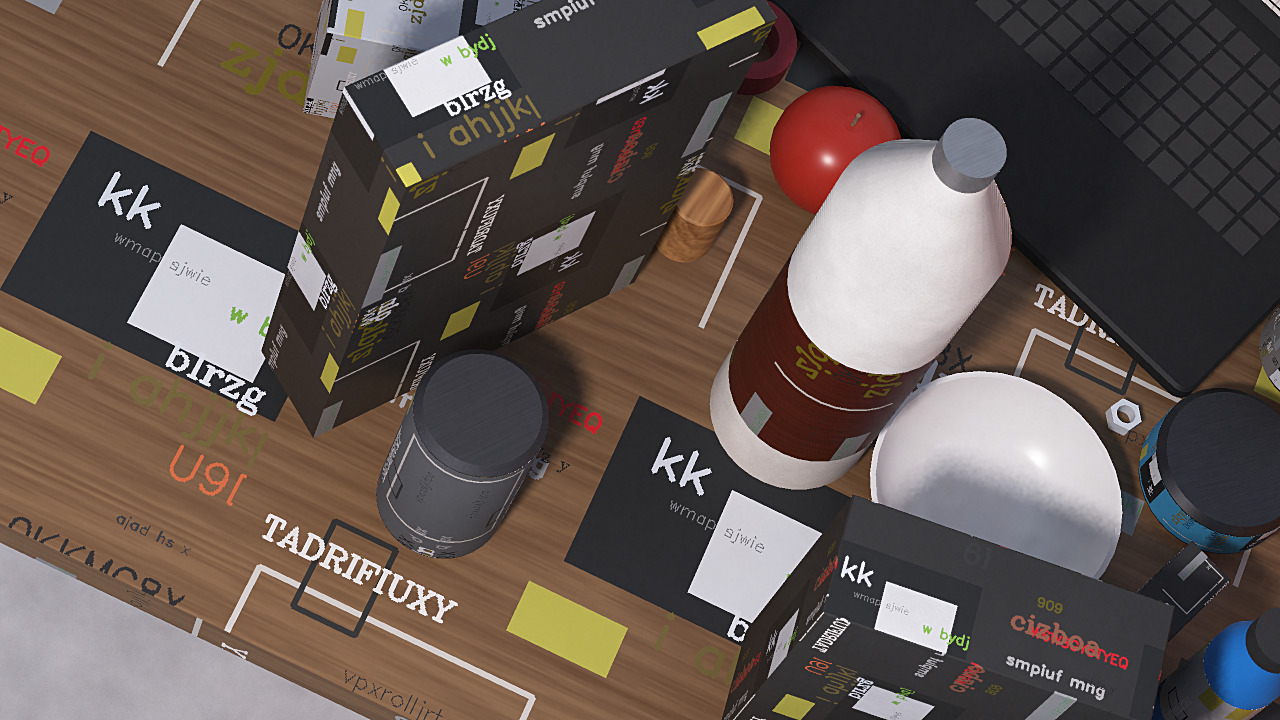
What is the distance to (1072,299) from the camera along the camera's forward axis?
6.056 ft

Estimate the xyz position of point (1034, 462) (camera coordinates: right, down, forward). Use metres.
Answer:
(0.210, 0.055, 1.796)

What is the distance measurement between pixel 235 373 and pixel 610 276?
0.201 metres

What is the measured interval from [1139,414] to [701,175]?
0.896ft

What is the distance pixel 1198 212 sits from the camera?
1875 mm

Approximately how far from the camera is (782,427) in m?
1.705

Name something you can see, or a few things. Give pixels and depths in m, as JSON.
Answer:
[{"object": "bottle", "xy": [864, 305], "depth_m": 1.572}, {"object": "bowl", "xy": [1002, 469], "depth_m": 1.794}]

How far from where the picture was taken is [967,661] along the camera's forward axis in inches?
60.29

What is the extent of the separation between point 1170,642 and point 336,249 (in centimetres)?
51.3

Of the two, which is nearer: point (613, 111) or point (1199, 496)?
point (613, 111)

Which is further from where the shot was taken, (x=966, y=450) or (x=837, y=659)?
(x=966, y=450)

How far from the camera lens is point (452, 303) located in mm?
1644

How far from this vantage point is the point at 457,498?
5.336 feet

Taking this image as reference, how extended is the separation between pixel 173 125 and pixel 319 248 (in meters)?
0.218

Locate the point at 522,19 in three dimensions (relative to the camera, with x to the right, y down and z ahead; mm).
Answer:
(-52, -151, 1501)

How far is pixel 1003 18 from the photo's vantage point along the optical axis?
6.227 feet

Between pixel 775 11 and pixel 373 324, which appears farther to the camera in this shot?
pixel 775 11

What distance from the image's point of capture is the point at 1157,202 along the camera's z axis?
187.3 cm
